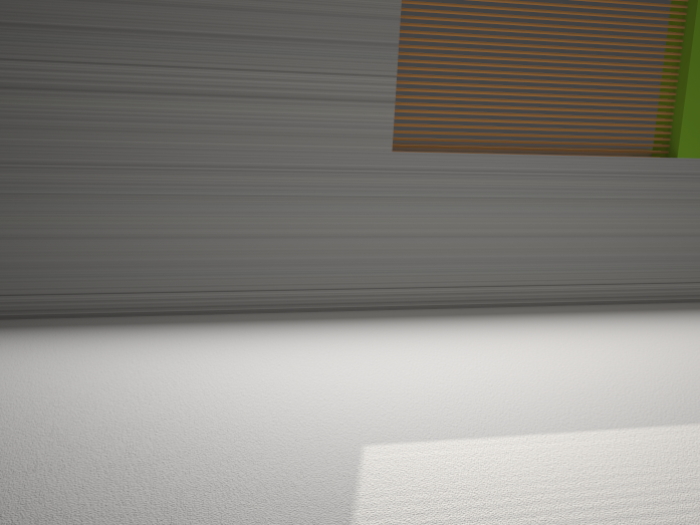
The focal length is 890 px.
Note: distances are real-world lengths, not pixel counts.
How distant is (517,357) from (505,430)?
1.89ft

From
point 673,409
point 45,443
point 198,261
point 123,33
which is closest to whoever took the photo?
point 45,443

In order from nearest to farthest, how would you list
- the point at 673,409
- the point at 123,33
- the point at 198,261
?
the point at 673,409
the point at 123,33
the point at 198,261

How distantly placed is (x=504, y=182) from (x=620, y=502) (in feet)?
5.17

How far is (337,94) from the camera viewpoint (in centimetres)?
338

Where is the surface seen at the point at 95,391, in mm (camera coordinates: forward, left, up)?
(2885, 790, -400)

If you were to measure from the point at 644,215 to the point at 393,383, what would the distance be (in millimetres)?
1491

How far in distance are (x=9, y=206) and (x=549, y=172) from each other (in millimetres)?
2094

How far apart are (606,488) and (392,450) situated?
1.98 ft

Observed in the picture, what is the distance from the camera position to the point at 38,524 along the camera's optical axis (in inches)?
87.2

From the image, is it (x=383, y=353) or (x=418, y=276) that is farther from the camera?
(x=418, y=276)

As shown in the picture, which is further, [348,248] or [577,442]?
[348,248]

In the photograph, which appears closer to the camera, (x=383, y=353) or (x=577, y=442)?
(x=577, y=442)

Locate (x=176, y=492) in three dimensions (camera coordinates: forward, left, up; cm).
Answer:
(236, 44, -58)

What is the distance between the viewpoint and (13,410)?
2753 millimetres

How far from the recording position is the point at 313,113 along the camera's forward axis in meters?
3.39

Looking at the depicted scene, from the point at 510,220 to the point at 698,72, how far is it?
40.3 inches

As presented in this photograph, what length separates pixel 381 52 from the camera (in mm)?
3363

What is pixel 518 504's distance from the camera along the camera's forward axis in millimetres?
2355

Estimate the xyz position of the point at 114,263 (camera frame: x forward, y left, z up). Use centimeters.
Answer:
(343, 88, 0)

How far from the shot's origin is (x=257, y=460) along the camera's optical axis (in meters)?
2.52

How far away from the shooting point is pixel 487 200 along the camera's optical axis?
11.9 feet

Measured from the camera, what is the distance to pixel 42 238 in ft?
11.0
